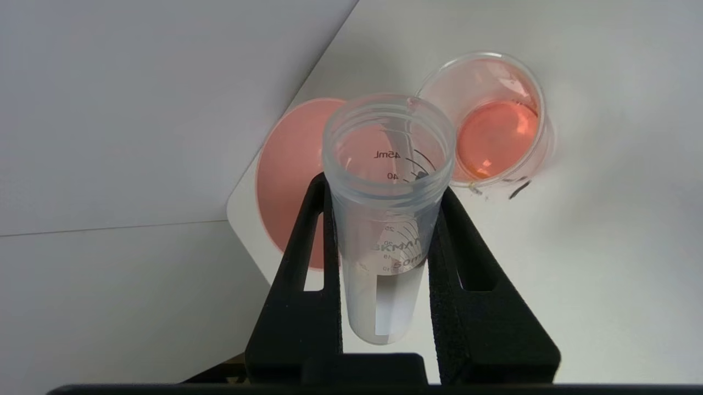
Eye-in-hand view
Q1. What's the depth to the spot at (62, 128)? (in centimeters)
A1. 27.2 centimeters

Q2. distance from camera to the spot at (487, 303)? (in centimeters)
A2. 7.4 centimeters

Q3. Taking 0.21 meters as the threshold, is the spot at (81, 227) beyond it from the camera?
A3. Yes

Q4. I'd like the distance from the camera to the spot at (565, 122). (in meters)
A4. 0.276 meters

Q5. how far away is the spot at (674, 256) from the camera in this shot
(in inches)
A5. 9.5 inches

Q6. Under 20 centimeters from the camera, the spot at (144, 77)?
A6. No

